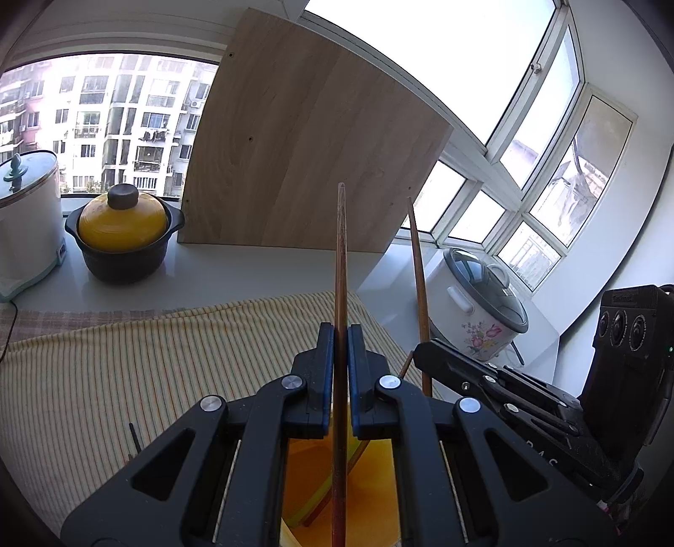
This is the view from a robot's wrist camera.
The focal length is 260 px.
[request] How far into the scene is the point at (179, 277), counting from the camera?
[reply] 0.349 m.
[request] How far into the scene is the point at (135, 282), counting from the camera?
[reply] 0.293 m.
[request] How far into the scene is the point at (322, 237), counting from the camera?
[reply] 0.579 m.
